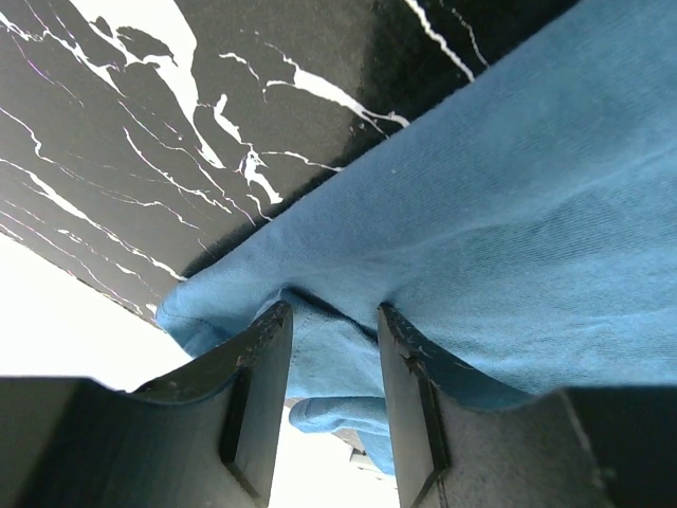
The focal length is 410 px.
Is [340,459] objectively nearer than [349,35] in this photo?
No

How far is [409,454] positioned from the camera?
0.277ft

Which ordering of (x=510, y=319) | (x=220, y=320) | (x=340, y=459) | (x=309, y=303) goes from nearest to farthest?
(x=510, y=319)
(x=309, y=303)
(x=220, y=320)
(x=340, y=459)

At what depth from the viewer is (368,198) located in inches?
3.86

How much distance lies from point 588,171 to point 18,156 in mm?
201

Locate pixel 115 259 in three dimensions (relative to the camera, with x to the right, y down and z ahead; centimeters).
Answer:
(-12.0, 0.1, 22.0)

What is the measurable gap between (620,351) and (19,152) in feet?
0.735

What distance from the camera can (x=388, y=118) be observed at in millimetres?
87

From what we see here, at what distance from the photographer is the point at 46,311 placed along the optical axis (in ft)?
1.032

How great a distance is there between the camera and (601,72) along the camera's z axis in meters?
0.061

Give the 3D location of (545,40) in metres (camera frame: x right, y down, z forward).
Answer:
(0.031, -0.033, 0.062)

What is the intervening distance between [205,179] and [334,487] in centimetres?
40.5

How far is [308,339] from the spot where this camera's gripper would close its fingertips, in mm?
33

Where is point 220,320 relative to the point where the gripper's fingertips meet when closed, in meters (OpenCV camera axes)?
(-0.056, 0.011, 0.050)

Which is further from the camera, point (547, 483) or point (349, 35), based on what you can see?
point (349, 35)

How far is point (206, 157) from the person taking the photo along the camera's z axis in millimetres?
121

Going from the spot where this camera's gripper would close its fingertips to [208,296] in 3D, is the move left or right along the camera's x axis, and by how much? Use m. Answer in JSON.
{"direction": "left", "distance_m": 0.055}

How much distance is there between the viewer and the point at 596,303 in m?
0.101

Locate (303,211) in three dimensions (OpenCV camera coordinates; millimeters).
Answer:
(-10, -13, 116)

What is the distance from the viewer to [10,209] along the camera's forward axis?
220 millimetres

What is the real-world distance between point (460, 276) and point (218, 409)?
0.243 ft

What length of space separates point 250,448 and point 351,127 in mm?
71

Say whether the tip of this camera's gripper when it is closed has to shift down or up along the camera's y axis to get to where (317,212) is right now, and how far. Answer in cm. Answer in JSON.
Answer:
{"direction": "up", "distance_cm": 3.2}

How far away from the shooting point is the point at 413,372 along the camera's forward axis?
0.275 ft

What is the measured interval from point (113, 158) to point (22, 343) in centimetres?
24.5

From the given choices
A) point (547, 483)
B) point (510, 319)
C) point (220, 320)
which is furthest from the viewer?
point (220, 320)

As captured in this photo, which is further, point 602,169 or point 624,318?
point 624,318
